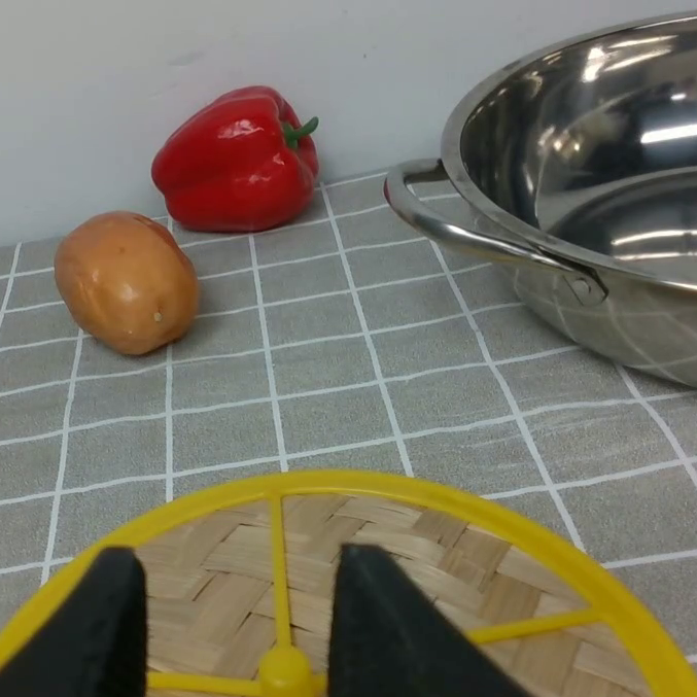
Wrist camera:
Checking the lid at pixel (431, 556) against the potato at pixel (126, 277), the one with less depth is the lid.
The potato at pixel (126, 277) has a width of 6 cm.
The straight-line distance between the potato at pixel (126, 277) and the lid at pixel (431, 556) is 18 cm.
